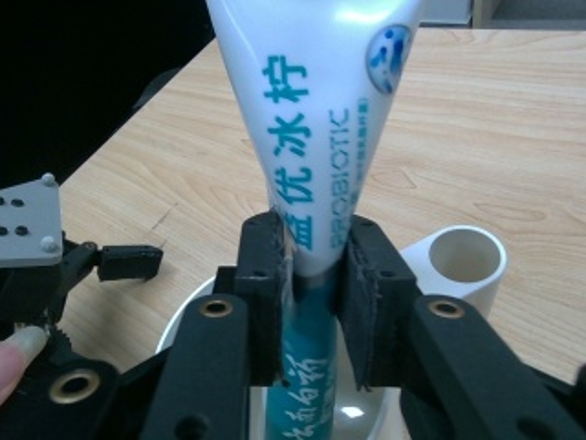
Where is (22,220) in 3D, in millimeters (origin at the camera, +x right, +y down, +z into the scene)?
(-113, 0, 159)

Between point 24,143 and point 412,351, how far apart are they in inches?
57.29

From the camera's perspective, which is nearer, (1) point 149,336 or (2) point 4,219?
(2) point 4,219

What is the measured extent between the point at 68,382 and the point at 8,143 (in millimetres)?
1411

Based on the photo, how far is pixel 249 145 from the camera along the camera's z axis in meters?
0.34

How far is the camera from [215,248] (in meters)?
0.28

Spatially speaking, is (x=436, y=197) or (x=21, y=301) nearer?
(x=21, y=301)

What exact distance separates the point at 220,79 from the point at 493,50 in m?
0.26

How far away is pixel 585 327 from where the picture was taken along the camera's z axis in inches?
7.49

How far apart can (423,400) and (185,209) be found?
0.27m

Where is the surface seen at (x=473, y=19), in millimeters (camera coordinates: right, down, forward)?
(559, -624, 1259)

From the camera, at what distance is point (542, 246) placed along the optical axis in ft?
0.72

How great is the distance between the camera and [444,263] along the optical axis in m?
0.13

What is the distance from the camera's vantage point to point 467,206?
0.25 m

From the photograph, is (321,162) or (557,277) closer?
(321,162)

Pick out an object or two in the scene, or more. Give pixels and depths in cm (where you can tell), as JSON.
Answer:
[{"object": "round white cup", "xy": [363, 417]}, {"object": "white-and-blue soft plastic toothpaste tube", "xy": [315, 110], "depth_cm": 6.9}]

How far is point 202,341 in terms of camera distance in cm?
6.2

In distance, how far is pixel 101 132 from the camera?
4.706ft
